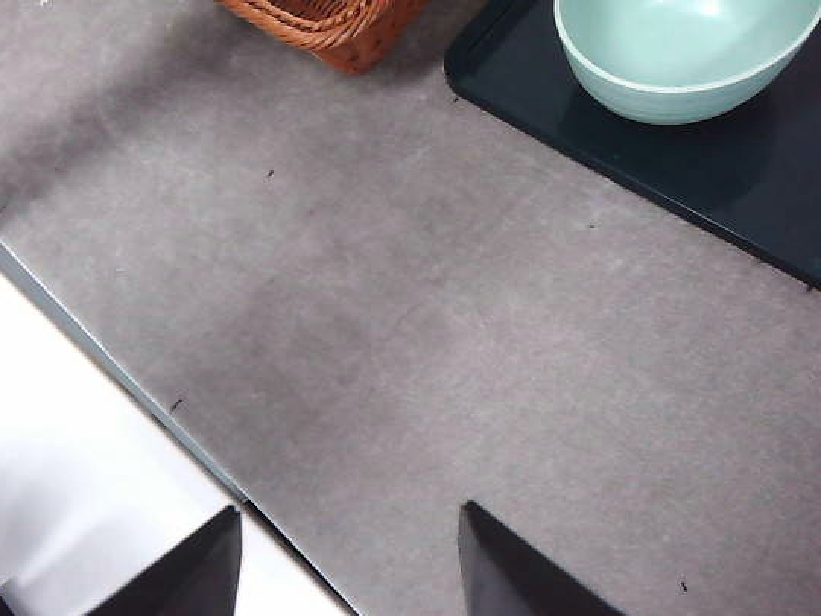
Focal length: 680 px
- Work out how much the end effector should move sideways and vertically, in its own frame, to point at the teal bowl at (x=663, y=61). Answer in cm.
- right 17.3 centimetres; up 9.0 centimetres
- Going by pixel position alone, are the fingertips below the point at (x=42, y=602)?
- no
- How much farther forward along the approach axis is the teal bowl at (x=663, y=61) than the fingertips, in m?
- 0.307 metres
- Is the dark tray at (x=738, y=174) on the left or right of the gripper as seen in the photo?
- right
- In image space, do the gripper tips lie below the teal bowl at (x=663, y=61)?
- yes
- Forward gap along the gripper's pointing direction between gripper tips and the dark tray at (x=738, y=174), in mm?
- 250 millimetres
